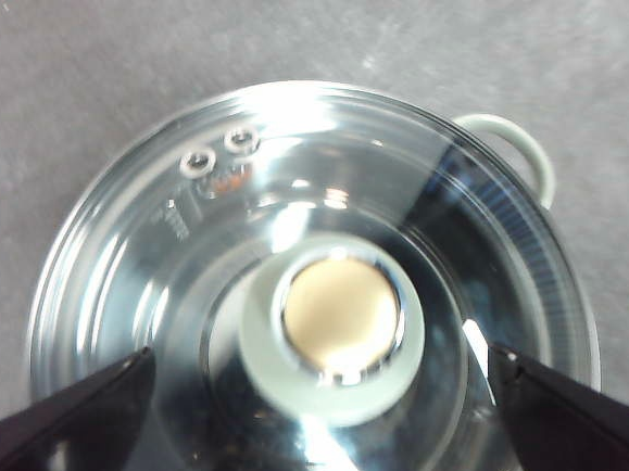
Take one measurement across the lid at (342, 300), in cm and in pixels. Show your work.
Real size ≈ 24.3 cm
Edge pixels: (35, 300), (581, 300)
Size in pixels = 581 - 35 = 546 px
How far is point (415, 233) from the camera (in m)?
0.286
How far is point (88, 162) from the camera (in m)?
0.381
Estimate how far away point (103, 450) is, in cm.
10.3
